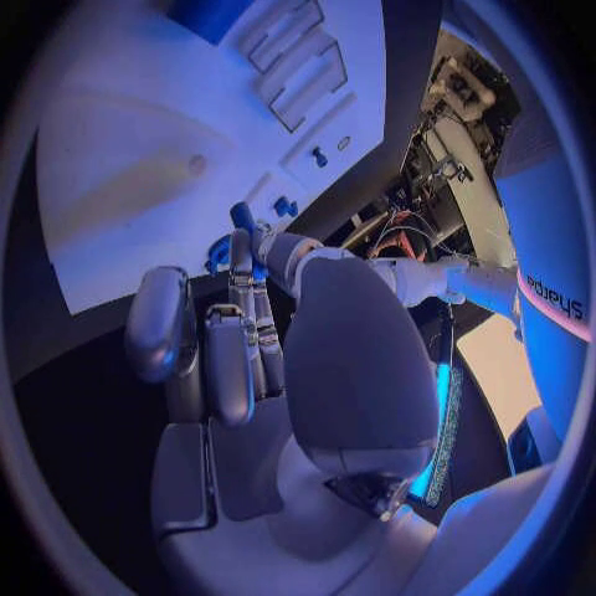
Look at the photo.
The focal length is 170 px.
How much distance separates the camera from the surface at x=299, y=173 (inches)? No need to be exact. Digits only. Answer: 8
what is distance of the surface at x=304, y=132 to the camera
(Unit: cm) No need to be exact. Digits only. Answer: 15
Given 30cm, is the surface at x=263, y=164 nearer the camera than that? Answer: yes
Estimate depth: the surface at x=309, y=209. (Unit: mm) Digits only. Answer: 357
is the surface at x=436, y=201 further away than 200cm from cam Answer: no
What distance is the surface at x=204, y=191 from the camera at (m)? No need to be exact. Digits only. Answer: 0.15
